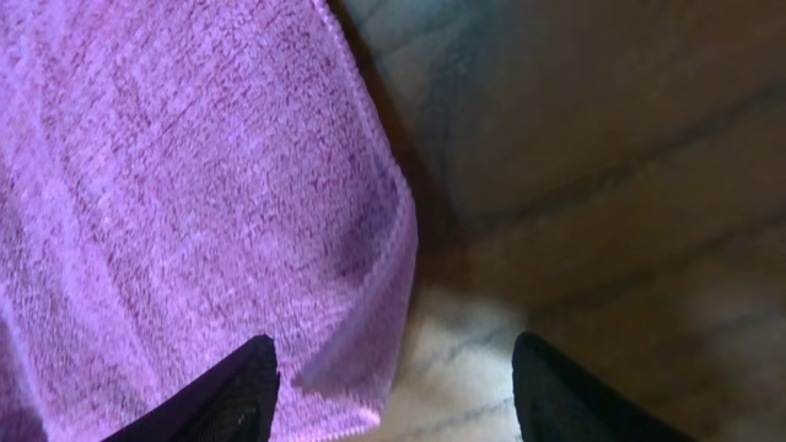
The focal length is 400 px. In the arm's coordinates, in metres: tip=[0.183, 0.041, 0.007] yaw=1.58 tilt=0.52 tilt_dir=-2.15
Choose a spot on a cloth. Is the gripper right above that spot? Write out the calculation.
Cloth: pixel (209, 213)
Where the gripper would land: (418, 334)
Offset right in the image ≈ -0.071 m
Offset up in the image ≈ 0.031 m
Image right, in the arm's axes = (cos(yaw), sin(yaw)) = (cos(1.58), sin(1.58)) = (-0.009, 1.000)
Image up, in the arm's axes = (-sin(yaw), cos(yaw)) = (-1.000, -0.009)
Move = offset right × image right + offset up × image up = -0.071 × (-0.009, 1.000) + 0.031 × (-1.000, -0.009) = (-0.030, -0.071) m
New position = tip + move = (0.183, 0.041) + (-0.030, -0.071) = (0.153, -0.030) m
Length of the move = √((-0.030)² + (-0.071)²) = 0.077 m
Lined up (within 0.02 m)? 0.077 ≥ 0.02, so no
